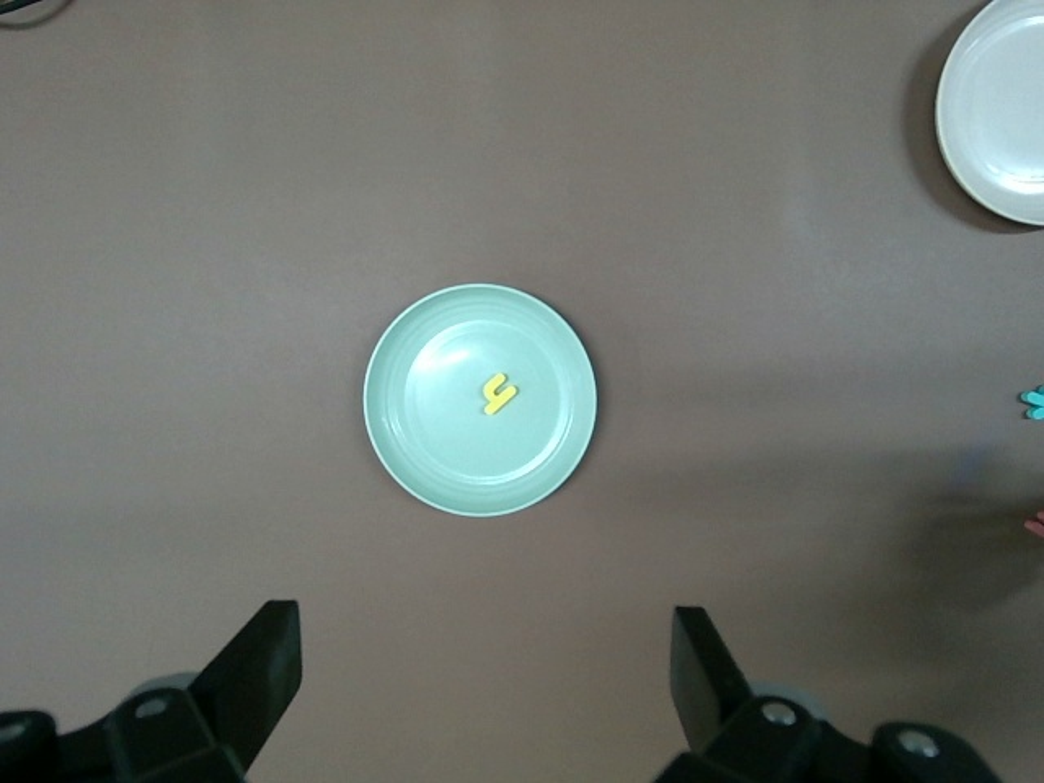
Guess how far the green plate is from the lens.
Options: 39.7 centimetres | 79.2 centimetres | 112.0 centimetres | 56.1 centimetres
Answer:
56.1 centimetres
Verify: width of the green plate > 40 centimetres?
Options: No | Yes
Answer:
No
